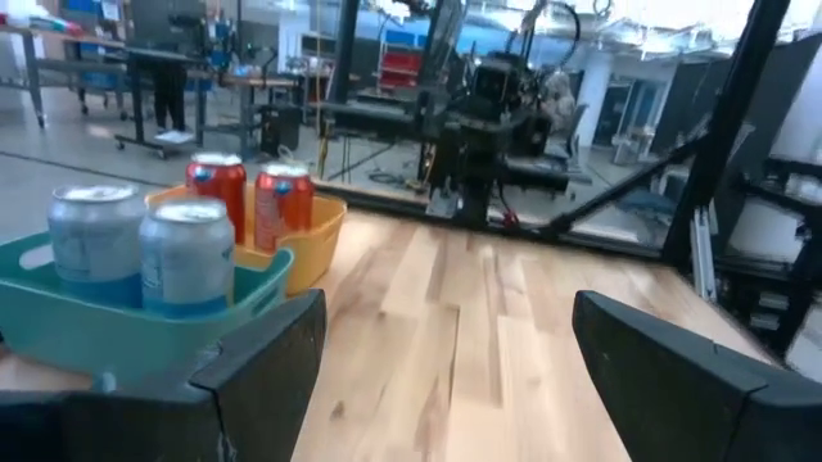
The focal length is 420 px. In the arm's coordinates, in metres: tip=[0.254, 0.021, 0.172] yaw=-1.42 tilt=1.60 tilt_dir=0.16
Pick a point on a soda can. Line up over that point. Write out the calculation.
Soda can: at (186, 230)
Spot straight below the gripper: below the picture
Offset right in the picture ~ -0.164 m
Offset up in the picture ~ 0.178 m
Picture right, in the arm's axes = (cos(yaw), sin(yaw)) = (cos(-1.42), sin(-1.42)) = (0.150, -0.989)
Picture up, in the arm's axes = (-sin(yaw), cos(yaw)) = (0.989, 0.150)
Move = offset right * picture right + offset up * picture up = -0.164 * (0.150, -0.989) + 0.178 * (0.989, 0.150) = (0.151, 0.189) m
Goal = tip + move = (0.254, 0.021) + (0.151, 0.189) = (0.405, 0.210) m
Distance to move = sqrt(0.151**2 + 0.189**2) = 0.242 m
Lined up already (within 0.02 m)? 0.242 >= 0.02, so no
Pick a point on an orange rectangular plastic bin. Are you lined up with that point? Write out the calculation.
Orange rectangular plastic bin: at (312, 244)
Spot straight below the gripper: below the picture
Offset right in the picture ~ -0.105 m
Offset up in the picture ~ 0.316 m
Picture right, in the arm's axes = (cos(yaw), sin(yaw)) = (cos(-1.42), sin(-1.42)) = (0.150, -0.989)
Picture up, in the arm's axes = (-sin(yaw), cos(yaw)) = (0.989, 0.150)
Move = offset right * picture right + offset up * picture up = -0.105 * (0.150, -0.989) + 0.316 * (0.989, 0.150) = (0.297, 0.151) m
Goal = tip + move = (0.254, 0.021) + (0.297, 0.151) = (0.551, 0.172) m
Distance to move = sqrt(0.297**2 + 0.151**2) = 0.333 m
Lined up (within 0.02 m)? 0.333 >= 0.02, so no
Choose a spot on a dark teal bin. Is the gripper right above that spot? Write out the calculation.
Dark teal bin: at (86, 338)
Spot straight below the gripper: below the picture
Offset right in the picture ~ -0.212 m
Offset up in the picture ~ 0.138 m
Picture right, in the arm's axes = (cos(yaw), sin(yaw)) = (cos(-1.42), sin(-1.42)) = (0.150, -0.989)
Picture up, in the arm's axes = (-sin(yaw), cos(yaw)) = (0.989, 0.150)
Move = offset right * picture right + offset up * picture up = -0.212 * (0.150, -0.989) + 0.138 * (0.989, 0.150) = (0.105, 0.230) m
Goal = tip + move = (0.254, 0.021) + (0.105, 0.230) = (0.359, 0.251) m
Distance to move = sqrt(0.105**2 + 0.230**2) = 0.253 m
Lined up (within 0.02 m)? 0.253 >= 0.02, so no
